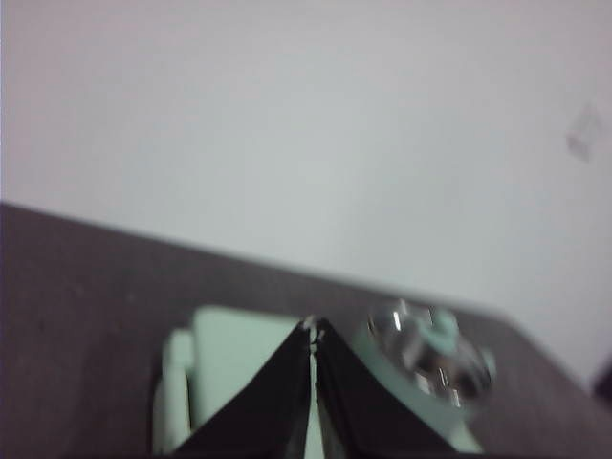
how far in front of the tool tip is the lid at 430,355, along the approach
Looks like 31.3 cm.

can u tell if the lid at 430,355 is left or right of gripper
I'm going with right.

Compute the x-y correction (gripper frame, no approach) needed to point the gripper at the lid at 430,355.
The gripper should go 13.3 cm right and 23.9 cm down.

